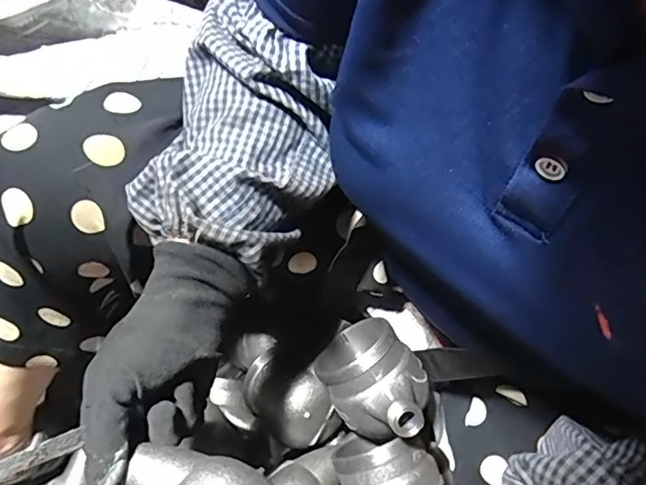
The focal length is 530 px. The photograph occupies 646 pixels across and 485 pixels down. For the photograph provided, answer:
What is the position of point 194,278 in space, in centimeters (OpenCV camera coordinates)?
(-8.0, 2.3, 33.4)

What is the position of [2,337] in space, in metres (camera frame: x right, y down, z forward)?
(-0.277, 0.082, 0.459)

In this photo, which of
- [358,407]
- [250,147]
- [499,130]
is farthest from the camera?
[358,407]

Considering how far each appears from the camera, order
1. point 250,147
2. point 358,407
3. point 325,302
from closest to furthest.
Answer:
point 250,147 < point 358,407 < point 325,302

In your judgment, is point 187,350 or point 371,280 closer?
point 187,350

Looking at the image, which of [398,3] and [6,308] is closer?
[398,3]

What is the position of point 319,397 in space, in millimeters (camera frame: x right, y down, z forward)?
(-3, 141, 486)

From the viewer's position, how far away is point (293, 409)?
48.2 cm

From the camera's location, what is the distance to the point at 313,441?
496mm

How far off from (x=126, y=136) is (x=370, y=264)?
0.22 meters

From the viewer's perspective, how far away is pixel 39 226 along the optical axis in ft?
1.23

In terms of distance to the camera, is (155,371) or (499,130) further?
(155,371)

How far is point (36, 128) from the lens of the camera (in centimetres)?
37.2

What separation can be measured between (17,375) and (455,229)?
0.44m

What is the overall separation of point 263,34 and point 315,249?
0.18 meters

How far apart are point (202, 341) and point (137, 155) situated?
14.0cm

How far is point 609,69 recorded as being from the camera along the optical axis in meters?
0.16

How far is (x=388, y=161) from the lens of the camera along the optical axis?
27.2 centimetres

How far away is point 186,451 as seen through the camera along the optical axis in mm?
318

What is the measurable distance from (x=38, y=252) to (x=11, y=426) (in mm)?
263

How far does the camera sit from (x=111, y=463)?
30.3 cm

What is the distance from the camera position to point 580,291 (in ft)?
0.74

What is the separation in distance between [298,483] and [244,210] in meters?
0.25
